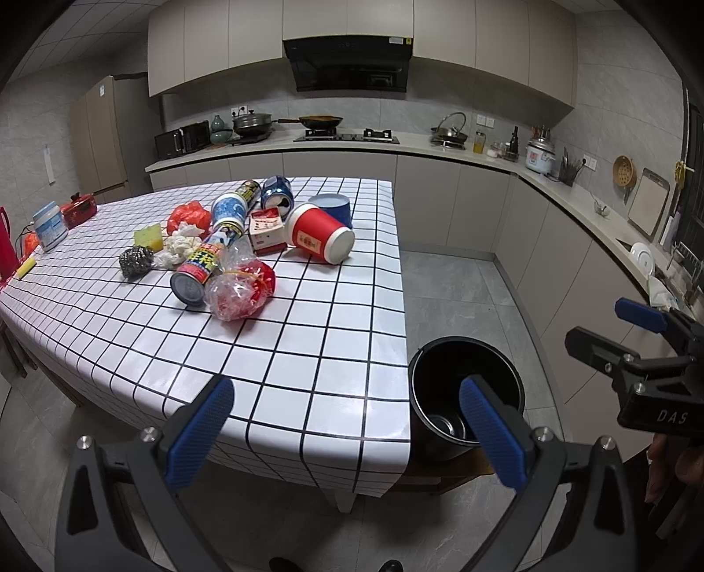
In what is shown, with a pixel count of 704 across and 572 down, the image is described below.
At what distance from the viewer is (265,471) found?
0.762 ft

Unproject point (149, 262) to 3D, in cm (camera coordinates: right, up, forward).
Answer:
(-31.1, 6.0, 34.9)

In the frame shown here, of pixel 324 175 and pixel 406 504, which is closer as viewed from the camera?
pixel 406 504

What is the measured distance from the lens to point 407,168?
1.565 metres

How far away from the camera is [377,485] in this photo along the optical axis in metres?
0.214

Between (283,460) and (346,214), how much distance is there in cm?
35.2

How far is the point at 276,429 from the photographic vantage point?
18.7 centimetres

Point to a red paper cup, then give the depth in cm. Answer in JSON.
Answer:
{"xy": [321, 233], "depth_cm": 33.0}

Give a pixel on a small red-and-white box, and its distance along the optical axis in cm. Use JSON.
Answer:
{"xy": [266, 231], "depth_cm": 36.0}

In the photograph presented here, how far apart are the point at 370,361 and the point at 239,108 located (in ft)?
8.206

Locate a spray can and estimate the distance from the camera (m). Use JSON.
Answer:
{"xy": [203, 264], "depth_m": 0.283}

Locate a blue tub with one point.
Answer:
(335, 209)

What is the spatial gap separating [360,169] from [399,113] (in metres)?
0.719

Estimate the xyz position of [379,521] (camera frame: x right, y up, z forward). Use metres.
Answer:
(0.129, -0.798, 0.725)

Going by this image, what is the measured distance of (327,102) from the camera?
174.2 cm

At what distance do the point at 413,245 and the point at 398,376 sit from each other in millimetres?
1853

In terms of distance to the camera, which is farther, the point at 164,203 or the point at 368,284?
the point at 164,203

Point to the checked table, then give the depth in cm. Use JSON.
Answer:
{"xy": [286, 361], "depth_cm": 23.8}

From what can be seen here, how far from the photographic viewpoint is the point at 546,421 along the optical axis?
94.0cm

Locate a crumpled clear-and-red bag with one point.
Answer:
(240,291)

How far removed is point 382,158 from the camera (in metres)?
1.543

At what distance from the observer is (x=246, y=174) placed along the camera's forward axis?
1708 mm

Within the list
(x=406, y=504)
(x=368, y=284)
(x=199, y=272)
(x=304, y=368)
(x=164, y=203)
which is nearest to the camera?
(x=304, y=368)
